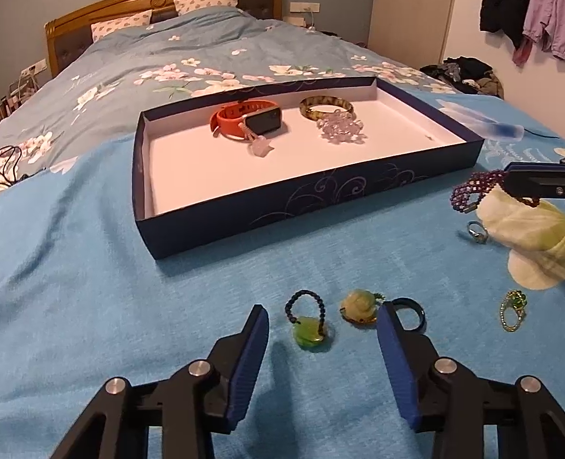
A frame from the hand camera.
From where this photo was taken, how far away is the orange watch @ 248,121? About 25.7 cm
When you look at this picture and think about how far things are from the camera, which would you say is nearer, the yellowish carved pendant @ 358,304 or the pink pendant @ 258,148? The yellowish carved pendant
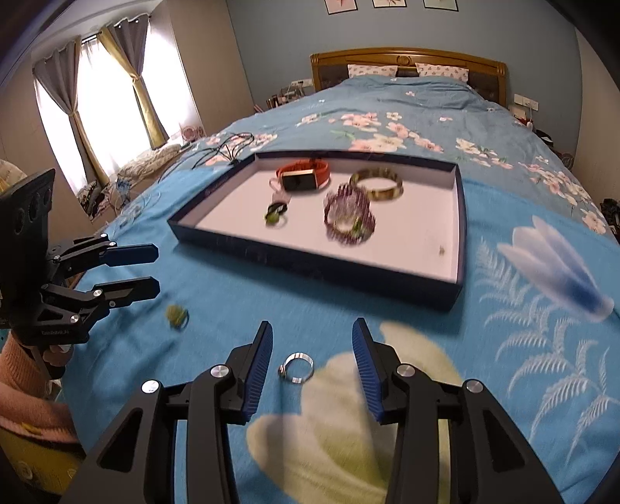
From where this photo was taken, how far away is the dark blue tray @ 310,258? About 16.3 cm
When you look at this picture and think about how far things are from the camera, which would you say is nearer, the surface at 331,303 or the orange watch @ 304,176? The surface at 331,303
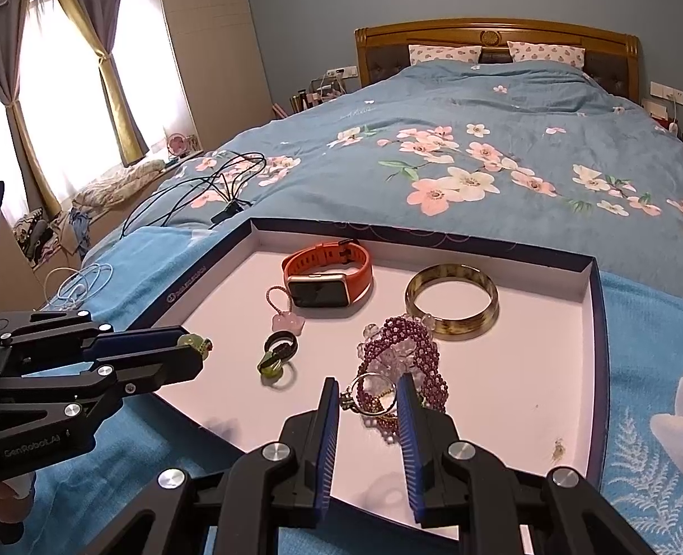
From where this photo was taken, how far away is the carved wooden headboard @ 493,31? About 147.3 cm
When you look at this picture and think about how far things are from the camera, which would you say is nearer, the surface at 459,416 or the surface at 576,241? The surface at 459,416
